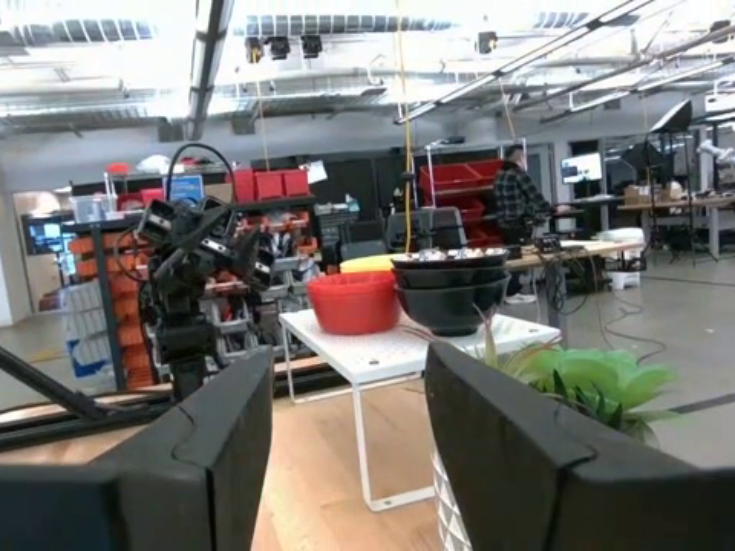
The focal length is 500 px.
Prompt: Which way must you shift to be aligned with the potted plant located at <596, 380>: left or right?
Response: Confirmed: right.

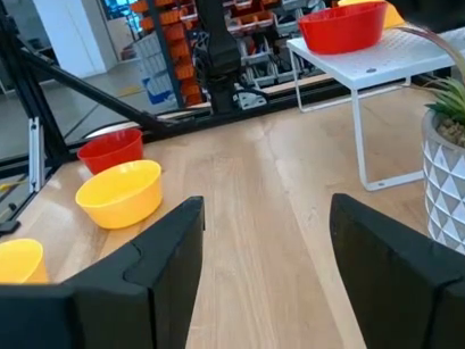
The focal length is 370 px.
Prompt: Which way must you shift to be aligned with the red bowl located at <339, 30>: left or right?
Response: Confirmed: right.

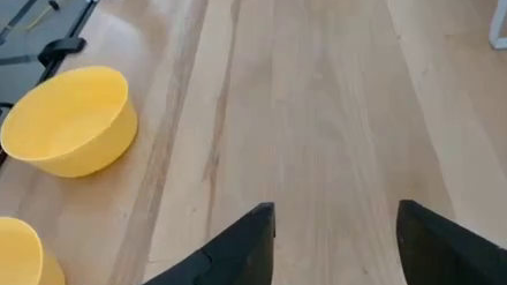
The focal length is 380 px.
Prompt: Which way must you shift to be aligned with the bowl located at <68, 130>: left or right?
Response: Confirmed: left.

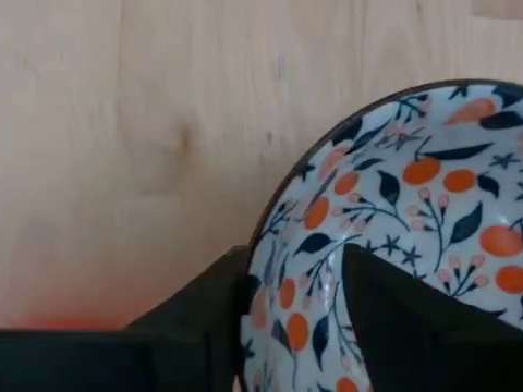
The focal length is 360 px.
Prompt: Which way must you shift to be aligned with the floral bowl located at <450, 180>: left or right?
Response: Confirmed: right.

